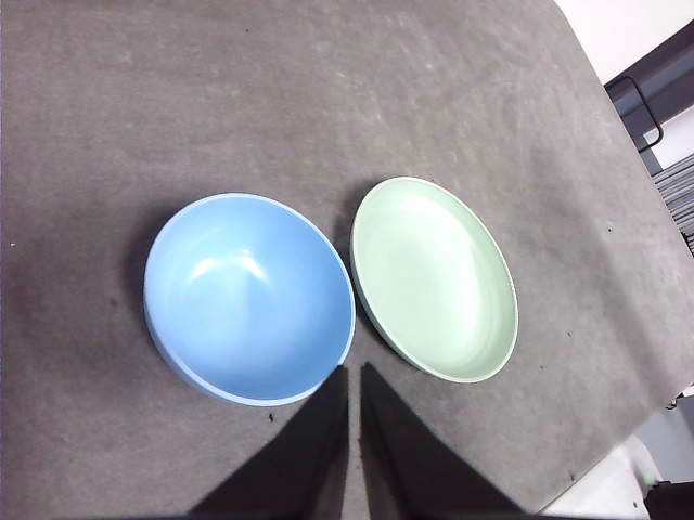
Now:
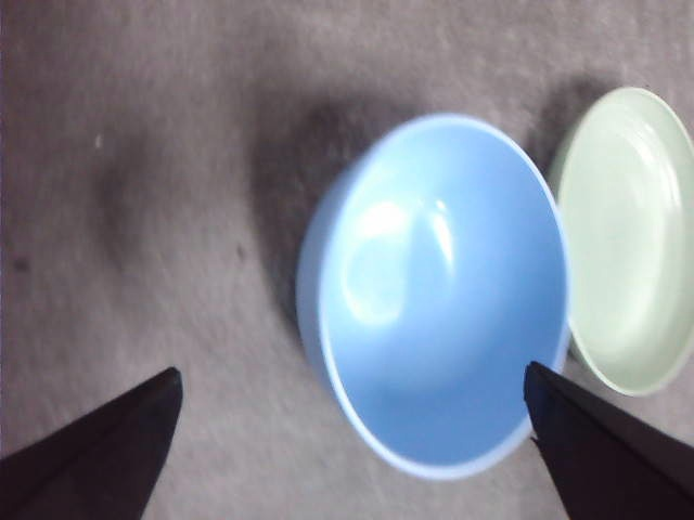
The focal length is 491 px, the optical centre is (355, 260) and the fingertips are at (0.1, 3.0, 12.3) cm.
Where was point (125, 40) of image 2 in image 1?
[29, 191]
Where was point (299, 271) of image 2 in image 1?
[144, 305]
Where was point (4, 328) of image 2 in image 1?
out of view
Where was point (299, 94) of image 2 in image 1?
[149, 207]
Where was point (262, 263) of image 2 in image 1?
[131, 308]
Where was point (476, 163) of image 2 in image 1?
[270, 224]
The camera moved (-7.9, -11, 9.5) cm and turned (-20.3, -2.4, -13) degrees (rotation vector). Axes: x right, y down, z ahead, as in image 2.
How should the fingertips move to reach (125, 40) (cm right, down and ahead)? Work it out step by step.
In image 1: (29, 191)
Lens distortion: small
With the camera's turn undone = (29, 191) rotated by (20.3, 2.4, 13) degrees = (59, -82)
Shift in y = -82 - 40 = -122 px
Pixels from centre = -82 - 260 = -342 px
Depth = (focal length · move down - pixels from centre · move ahead) / shift = (491 · (-11) - (-342) · 9.5) / (-122) = (-5401 - (-3249)) / (-122) = -2152 / (-122) = 17.6 cm
Right of the camera = (x - centre x) · depth / focal length = (125 - 355) · 17.6 / 491 = -8.2 cm
Down from the camera = (y - centre y) · depth / focal length = (40 - 260) · 17.6 / 491 = -7.9 cm
From the fingertips = (right, down, depth) - fingertips = (-8.2, -7.9, 17.6) - (0.1, 3.0, 12.3) = (-8.3, -10.9, 5.3) cm
Would closing now pinch that exact spot? no
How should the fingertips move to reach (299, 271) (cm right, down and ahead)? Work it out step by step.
In image 1: (144, 305)
Lens distortion: small
With the camera's turn undone = (144, 305) rotated by (20.3, 2.4, 13) degrees = (174, 81)
Shift in y = 81 - 271 = -190 px
Pixels from centre = 81 - 260 = -179 px
Depth = (focal length · move down - pixels from centre · move ahead) / shift = (491 · (-11) - (-179) · 9.5) / (-190) = (-5401 - (-1700.5)) / (-190) = -3700.5 / (-190) = 19.5 cm
Right of the camera = (x - centre x) · depth / focal length = (299 - 355) · 19.5 / 491 = -2.2 cm
Down from the camera = (y - centre y) · depth / focal length = (271 - 260) · 19.5 / 491 = 0.4 cm
From the fingertips = (right, down, depth) - fingertips = (-2.2, 0.4, 19.5) - (0.1, 3.0, 12.3) = (-2.3, -2.6, 7.2) cm
Would closing now pinch that exact spot? no
